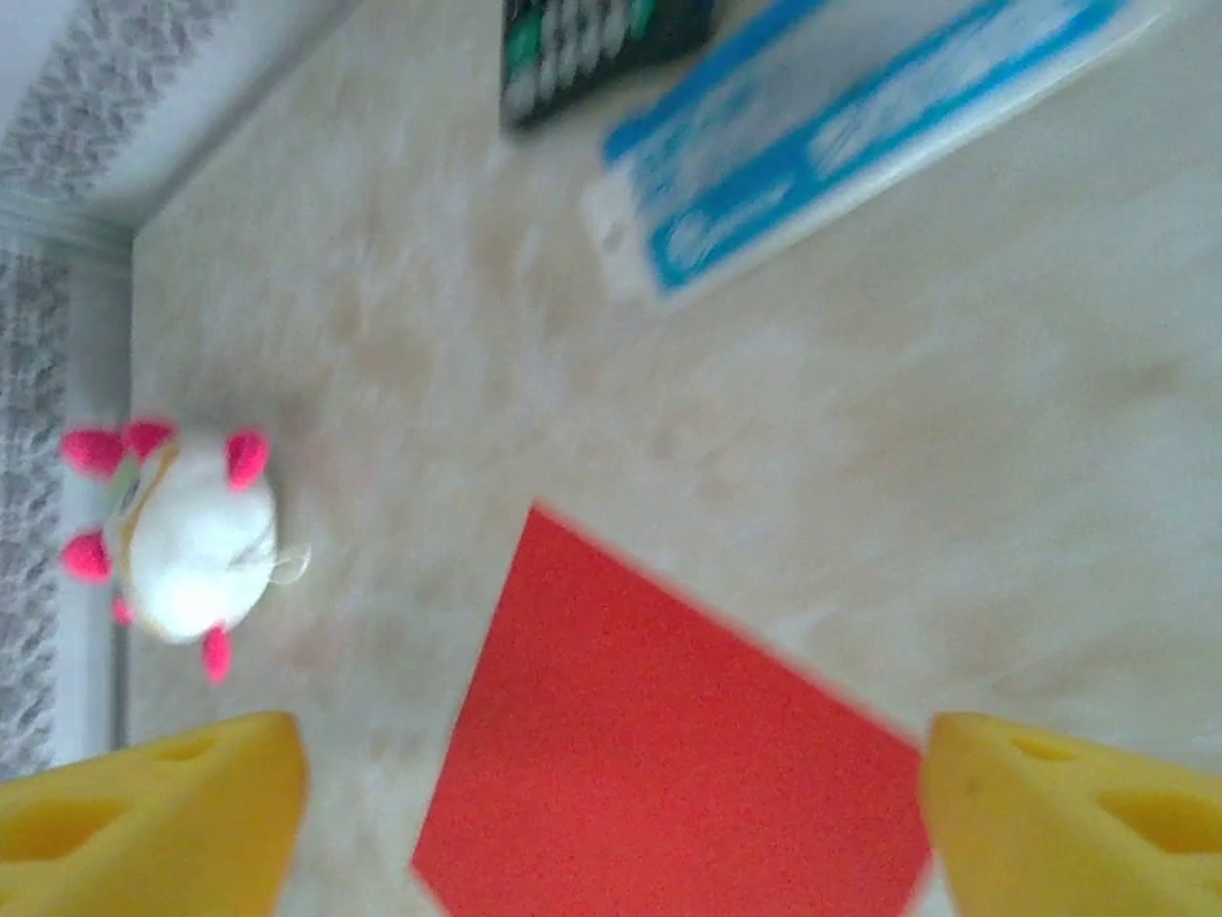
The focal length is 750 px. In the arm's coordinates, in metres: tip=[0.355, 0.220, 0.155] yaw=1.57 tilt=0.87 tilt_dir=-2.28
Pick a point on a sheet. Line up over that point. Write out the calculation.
Sheet: at (669, 765)
Spot straight below the gripper: (987, 621)
Offset right in the picture ≈ -0.108 m
Offset up in the picture ≈ -0.060 m
Picture right, in the arm's axes = (cos(yaw), sin(yaw)) = (cos(1.57), sin(1.57)) = (0.001, 1.000)
Picture up, in the arm's axes = (-sin(yaw), cos(yaw)) = (-1.000, 0.001)
Move = offset right × picture right + offset up × picture up = -0.108 × (0.001, 1.000) + (-0.060) × (-1.000, 0.001) = (0.060, -0.108) m
Target = tip + move = (0.355, 0.220) + (0.060, -0.108) = (0.415, 0.112) m
Length of the move = √(0.060² + (-0.108)²) = 0.124 m
Already lined up (within 0.02 m)? 0.124 ≥ 0.02, so no
